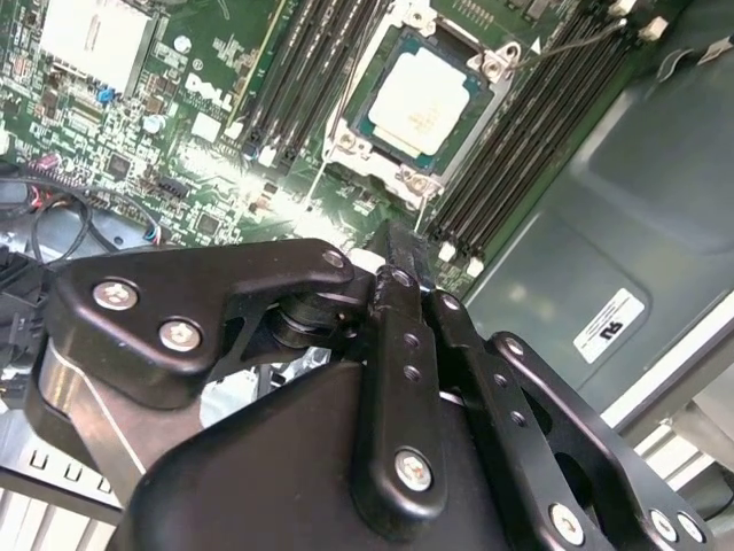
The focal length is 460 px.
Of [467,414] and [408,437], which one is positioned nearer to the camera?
[408,437]

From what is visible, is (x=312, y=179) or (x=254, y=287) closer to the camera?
(x=254, y=287)

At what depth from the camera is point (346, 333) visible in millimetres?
117

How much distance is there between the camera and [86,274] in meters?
0.07

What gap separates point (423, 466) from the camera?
0.209ft

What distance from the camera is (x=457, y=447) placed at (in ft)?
0.26

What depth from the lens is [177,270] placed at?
82 mm

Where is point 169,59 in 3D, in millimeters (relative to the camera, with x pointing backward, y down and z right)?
(-237, -113, -104)

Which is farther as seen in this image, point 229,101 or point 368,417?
point 229,101

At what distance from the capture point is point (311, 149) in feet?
0.85

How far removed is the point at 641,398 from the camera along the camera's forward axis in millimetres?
146

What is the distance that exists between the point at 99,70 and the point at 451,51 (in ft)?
0.60

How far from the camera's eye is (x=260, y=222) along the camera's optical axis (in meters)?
0.28

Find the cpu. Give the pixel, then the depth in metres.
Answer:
[422,99], 0.239 metres

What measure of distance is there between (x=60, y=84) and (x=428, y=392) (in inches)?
10.59

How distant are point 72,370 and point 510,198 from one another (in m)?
0.25

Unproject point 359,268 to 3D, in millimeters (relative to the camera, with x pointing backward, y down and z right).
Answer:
(-131, -1, -2)

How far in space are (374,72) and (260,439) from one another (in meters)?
0.22
